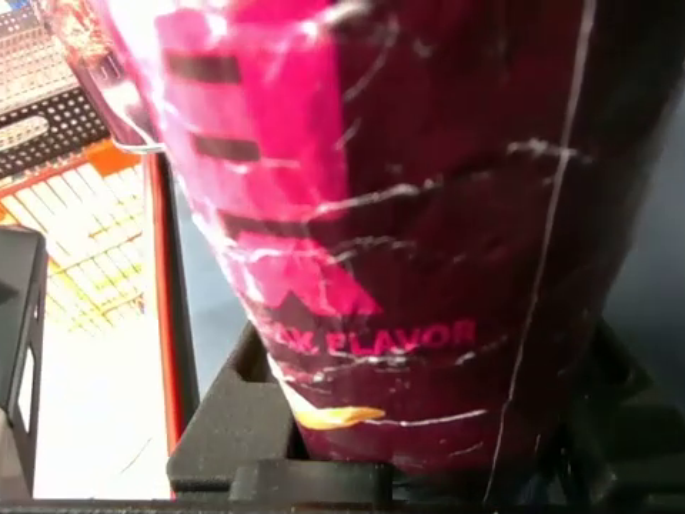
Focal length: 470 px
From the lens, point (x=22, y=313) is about 408 mm away.
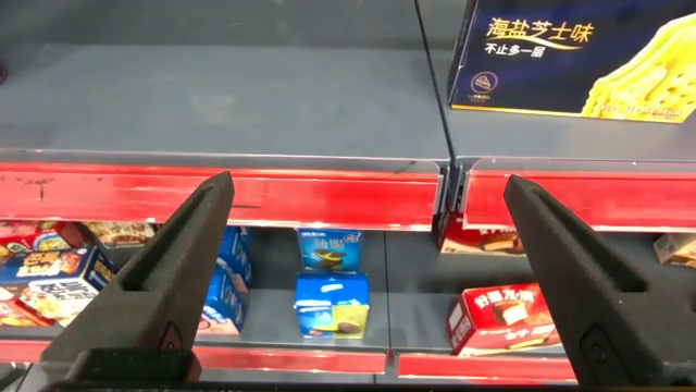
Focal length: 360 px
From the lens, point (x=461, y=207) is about 239 mm away.
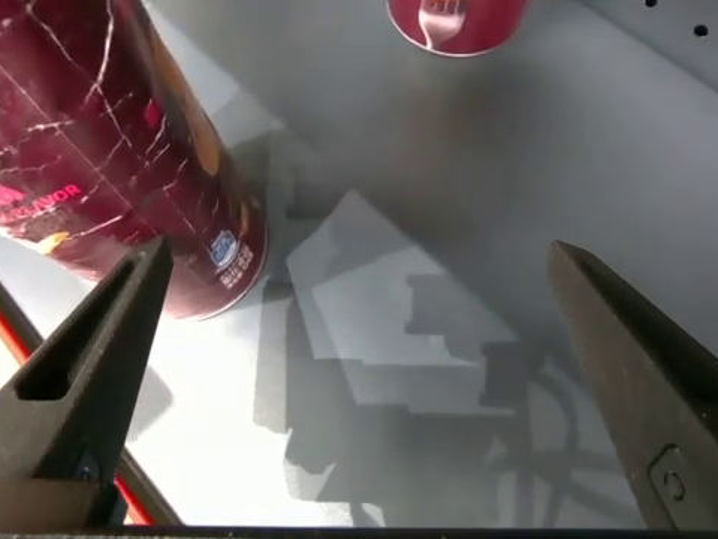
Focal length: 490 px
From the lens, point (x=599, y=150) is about 236 mm away.
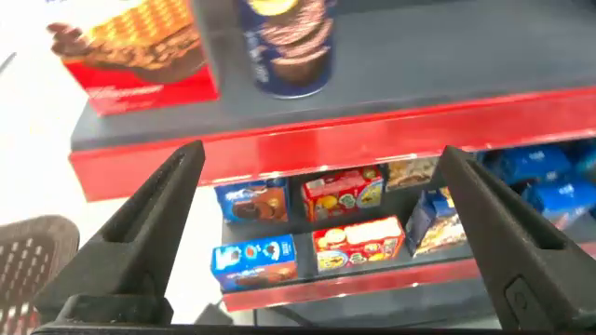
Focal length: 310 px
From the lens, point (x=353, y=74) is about 242 mm away.
